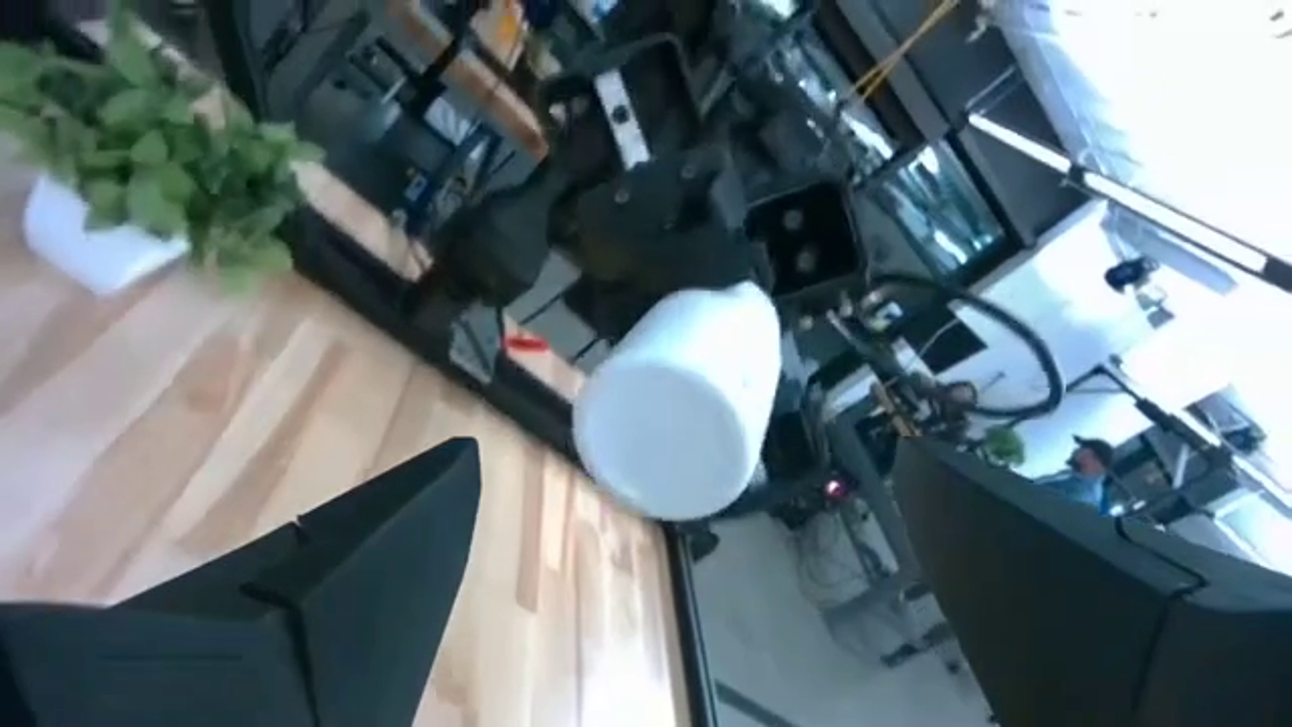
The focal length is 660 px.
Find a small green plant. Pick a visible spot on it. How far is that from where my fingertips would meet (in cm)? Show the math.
Where the fingertips would meet: at (704, 471), depth ≈ 10.9 cm
Small green plant: at (172, 170), depth ≈ 34.0 cm
Forward = object depth - fingertip depth = 34.0 - 10.9 = 23.1 cm
Right of the fingertips ≈ -25.5 cm
Down from the fingertips ≈ -11.7 cm
Total distance = √(forward² + right² + down²) = √(23.1² + (-25.5)² + (-11.7)²) = 36.3 cm
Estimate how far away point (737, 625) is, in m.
2.46
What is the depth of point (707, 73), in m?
0.24
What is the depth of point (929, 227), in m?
4.73
